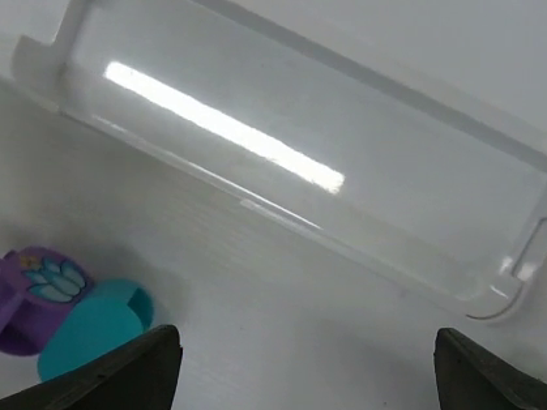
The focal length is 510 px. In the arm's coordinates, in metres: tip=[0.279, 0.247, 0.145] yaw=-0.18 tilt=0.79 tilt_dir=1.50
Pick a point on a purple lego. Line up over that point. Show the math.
Purple lego: pixel (35, 283)
Going straight down, the gripper lands at: (342, 287)
Gap right in the image ≈ -0.145 m
Gap up in the image ≈ 0.005 m
Image right, in the arm's axes = (cos(yaw), sin(yaw)) = (cos(-0.18), sin(-0.18)) = (0.984, -0.179)
Image up, in the arm's axes = (-sin(yaw), cos(yaw)) = (0.179, 0.984)
Move = gap right × image right + gap up × image up = -0.145 × (0.984, -0.179) + 0.005 × (0.179, 0.984) = (-0.142, 0.031) m
Goal = tip + move = (0.279, 0.247) + (-0.142, 0.031) = (0.137, 0.278) m
Distance to move = √((-0.142)² + 0.031²) = 0.145 m
Already lined up (within 0.02 m)? 0.145 ≥ 0.02, so no
